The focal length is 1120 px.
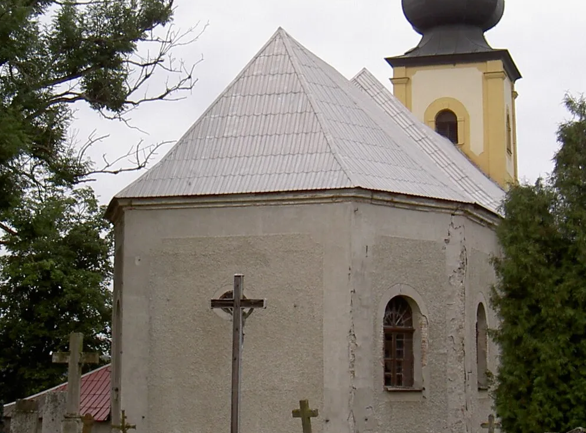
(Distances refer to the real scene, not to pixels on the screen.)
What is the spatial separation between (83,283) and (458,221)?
13528mm

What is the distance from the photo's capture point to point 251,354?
1848cm

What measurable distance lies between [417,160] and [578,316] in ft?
14.7

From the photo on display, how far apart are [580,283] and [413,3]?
46.7ft

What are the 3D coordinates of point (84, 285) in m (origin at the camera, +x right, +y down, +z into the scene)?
(-5.65, 1.86, 30.29)

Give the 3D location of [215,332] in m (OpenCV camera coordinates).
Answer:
(-1.30, 1.94, 18.69)

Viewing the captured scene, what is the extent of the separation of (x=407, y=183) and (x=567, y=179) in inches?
108

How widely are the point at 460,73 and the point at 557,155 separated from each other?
1116cm

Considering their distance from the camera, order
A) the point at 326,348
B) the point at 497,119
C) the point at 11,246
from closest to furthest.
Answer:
the point at 326,348
the point at 11,246
the point at 497,119

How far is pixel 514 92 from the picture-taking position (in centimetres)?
3295

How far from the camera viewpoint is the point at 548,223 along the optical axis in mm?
19497

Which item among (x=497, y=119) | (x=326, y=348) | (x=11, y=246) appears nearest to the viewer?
(x=326, y=348)

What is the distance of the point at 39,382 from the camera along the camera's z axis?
3056 centimetres

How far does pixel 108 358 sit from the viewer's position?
96.4ft

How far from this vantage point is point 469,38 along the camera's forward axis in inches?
1225

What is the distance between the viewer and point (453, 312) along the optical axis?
19453mm

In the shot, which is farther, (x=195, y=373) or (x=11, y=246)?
(x=11, y=246)

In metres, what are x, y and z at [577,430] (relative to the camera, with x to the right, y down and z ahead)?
(3.78, 2.85, 15.11)

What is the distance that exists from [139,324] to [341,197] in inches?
160

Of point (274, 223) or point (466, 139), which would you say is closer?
point (274, 223)

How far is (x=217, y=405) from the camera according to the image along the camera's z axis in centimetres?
1844

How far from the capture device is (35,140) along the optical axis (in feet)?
74.3
